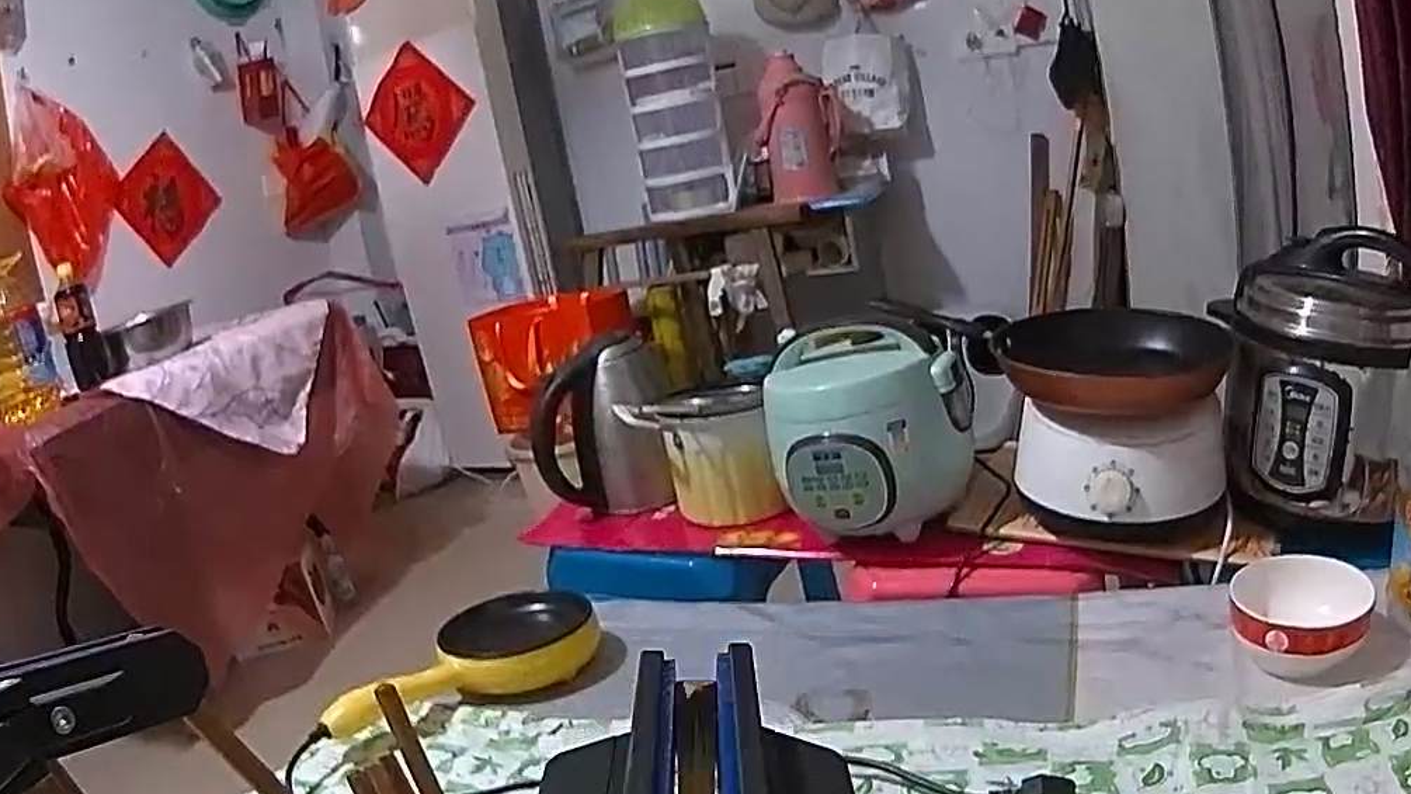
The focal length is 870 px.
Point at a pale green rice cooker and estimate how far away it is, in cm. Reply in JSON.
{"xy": [872, 411], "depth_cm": 83.0}
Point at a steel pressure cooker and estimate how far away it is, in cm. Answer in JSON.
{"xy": [1324, 328], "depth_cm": 64.4}
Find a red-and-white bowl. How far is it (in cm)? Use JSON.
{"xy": [1300, 613], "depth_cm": 51.2}
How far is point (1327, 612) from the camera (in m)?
0.50
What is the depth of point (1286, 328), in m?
0.68
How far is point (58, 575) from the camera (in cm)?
178.3
